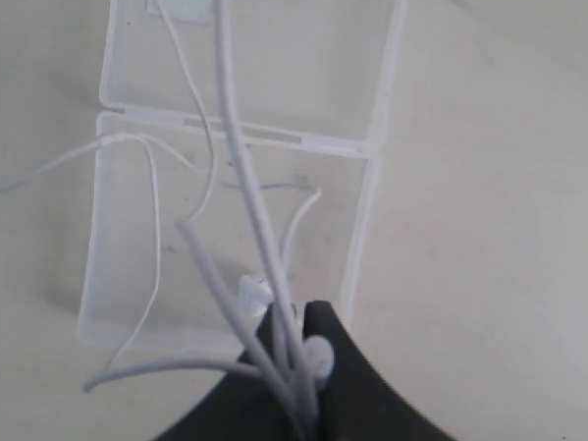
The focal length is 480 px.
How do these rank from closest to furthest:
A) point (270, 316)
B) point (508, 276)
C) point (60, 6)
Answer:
point (270, 316) → point (60, 6) → point (508, 276)

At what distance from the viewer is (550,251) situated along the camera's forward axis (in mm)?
213

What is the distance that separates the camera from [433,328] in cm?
21.9

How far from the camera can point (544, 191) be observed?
0.207 meters

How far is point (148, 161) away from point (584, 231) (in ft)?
0.622

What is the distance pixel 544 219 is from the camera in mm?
210

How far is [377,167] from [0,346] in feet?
0.602

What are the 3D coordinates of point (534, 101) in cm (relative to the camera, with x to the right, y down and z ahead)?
(10.0, -4.9, 20.0)

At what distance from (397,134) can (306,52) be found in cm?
5.0

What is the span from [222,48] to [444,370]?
0.171 m

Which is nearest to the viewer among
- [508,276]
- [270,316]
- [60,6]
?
[270,316]

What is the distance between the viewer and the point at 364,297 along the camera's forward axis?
0.709 ft

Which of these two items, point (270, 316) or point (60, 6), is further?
point (60, 6)

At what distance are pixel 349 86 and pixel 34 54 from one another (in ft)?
0.419

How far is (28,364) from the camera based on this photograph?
8.72 inches

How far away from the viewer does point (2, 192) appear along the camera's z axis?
20.6 centimetres

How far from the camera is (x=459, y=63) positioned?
0.196 m

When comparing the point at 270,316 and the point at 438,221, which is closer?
the point at 270,316

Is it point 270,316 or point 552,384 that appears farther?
point 552,384

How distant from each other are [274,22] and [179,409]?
175mm

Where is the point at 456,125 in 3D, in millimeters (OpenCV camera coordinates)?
(68, -40, 201)

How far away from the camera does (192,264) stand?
21.2 cm

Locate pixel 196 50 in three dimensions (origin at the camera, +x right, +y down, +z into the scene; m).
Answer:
(-0.039, -0.069, 0.194)
